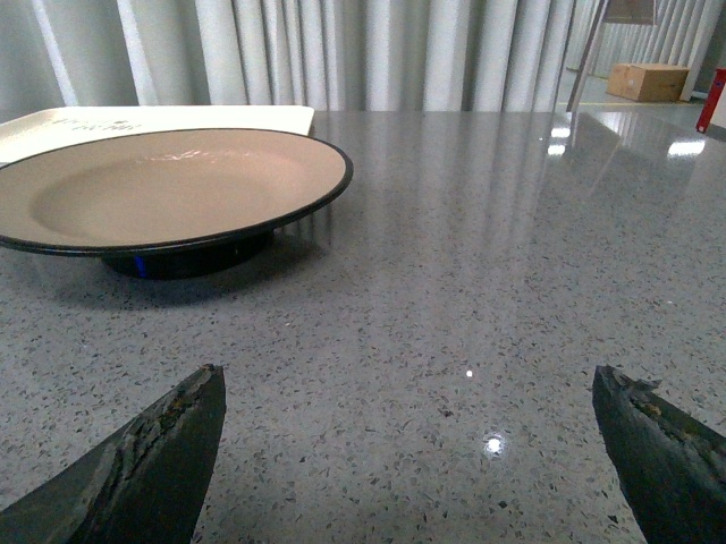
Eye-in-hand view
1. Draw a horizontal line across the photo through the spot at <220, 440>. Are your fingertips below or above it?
Above
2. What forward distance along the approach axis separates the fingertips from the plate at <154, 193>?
23.5 cm
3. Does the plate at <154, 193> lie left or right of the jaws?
Left
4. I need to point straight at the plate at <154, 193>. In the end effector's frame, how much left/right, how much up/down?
Left 15.9 cm and down 4.0 cm
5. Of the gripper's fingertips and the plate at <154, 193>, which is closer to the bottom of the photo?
The gripper's fingertips
